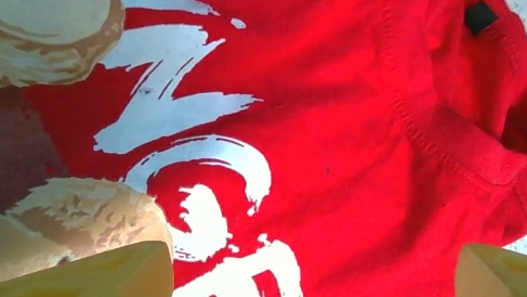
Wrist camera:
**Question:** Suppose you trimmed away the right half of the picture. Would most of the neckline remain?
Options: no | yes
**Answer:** no

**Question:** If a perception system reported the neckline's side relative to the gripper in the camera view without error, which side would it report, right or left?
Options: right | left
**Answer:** right

